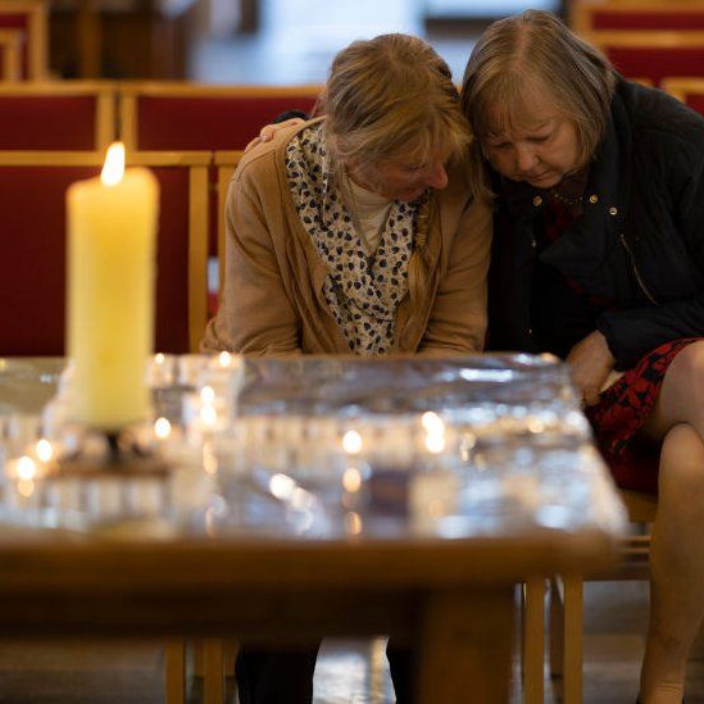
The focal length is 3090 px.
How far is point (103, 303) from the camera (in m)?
1.987
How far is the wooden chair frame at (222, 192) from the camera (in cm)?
481.6
